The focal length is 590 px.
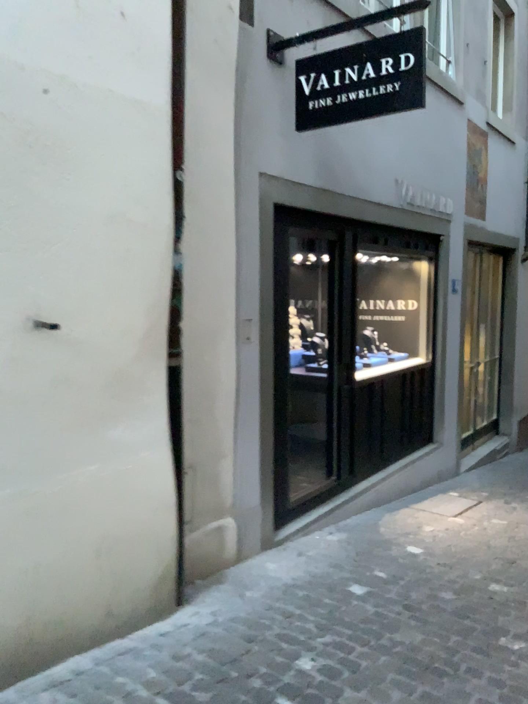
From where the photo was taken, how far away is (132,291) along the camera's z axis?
7.58ft

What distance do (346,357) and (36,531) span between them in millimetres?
2855

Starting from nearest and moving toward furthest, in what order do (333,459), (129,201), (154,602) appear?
(129,201), (154,602), (333,459)

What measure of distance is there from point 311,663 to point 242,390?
4.83ft

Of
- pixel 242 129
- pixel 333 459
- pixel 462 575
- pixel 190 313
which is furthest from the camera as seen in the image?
pixel 333 459

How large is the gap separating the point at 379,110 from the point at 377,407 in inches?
102

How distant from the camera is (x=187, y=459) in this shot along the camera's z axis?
3016 millimetres

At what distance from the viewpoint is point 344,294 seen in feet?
14.6

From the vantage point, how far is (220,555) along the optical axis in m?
3.25

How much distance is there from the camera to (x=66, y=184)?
6.62ft

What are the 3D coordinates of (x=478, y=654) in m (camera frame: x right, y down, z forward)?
(0.94, 1.36, 2.58)

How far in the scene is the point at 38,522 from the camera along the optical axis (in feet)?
6.72

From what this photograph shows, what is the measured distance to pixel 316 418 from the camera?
16.1ft

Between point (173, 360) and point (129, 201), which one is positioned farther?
point (173, 360)

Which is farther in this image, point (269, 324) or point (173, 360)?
point (269, 324)

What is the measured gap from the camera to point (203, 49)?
284 centimetres

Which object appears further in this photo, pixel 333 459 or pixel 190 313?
pixel 333 459

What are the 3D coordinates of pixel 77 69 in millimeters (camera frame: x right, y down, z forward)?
(-639, -947, 2021)

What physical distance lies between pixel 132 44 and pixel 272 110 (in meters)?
1.38

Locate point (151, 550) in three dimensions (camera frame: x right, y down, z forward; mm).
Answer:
(-478, 881, 2520)

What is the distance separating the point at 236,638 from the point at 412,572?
4.50ft

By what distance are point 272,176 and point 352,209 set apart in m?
0.95

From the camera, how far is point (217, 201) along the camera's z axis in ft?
10.0
